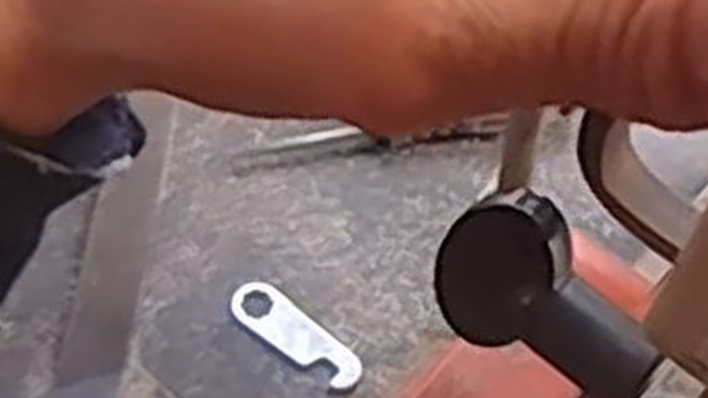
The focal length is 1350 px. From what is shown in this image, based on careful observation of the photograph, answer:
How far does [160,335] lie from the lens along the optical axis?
38.7 centimetres

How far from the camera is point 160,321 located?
1.277 feet

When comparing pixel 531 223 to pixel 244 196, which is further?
pixel 244 196

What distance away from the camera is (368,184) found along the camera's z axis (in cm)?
42.5

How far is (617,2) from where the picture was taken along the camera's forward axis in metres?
0.158

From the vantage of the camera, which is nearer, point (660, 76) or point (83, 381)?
point (660, 76)

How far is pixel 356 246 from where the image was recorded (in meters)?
0.413

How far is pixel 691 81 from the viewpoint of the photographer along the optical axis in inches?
6.20

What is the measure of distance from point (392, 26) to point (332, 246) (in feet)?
0.821

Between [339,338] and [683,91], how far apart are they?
0.247 metres

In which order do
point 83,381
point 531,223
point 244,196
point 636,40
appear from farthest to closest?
point 244,196 > point 83,381 > point 531,223 > point 636,40

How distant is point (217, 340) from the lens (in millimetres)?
388

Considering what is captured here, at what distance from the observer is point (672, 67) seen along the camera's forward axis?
158 mm

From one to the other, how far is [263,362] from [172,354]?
2.6cm

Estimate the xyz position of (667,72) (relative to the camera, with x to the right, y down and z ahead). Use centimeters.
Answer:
(3.6, -1.5, 15.9)

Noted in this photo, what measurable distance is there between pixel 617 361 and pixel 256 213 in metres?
0.155

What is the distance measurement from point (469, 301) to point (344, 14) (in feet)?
0.479

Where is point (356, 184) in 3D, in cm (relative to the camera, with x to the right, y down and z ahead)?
(0.1, -0.5, 42.4)

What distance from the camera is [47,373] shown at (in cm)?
37.7

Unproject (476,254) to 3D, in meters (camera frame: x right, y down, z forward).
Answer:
(0.027, 0.012, 0.298)

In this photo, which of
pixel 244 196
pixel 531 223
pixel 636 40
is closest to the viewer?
pixel 636 40

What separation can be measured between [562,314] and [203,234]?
0.147 meters
